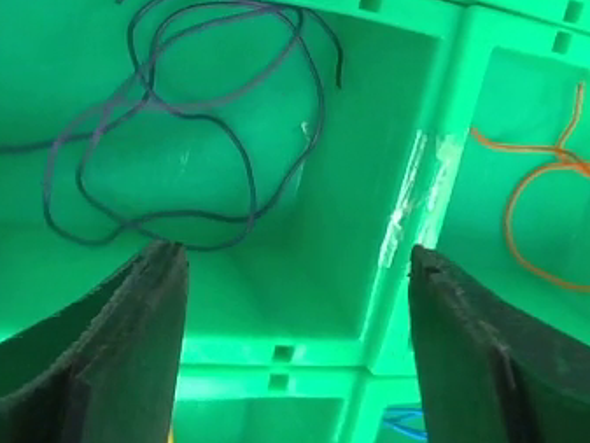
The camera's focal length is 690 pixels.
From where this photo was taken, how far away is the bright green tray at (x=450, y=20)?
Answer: Approximately 7.6 in.
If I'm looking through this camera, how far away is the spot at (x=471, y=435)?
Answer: I'd say 3.9 in.
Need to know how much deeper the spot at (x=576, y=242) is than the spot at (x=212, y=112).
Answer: That's about 3.2 in.
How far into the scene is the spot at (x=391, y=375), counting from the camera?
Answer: I'd say 8.9 in.
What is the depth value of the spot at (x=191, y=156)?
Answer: It's roughly 10.4 in from the lens.
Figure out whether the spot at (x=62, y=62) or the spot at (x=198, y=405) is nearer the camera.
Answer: The closer one is the spot at (x=62, y=62).
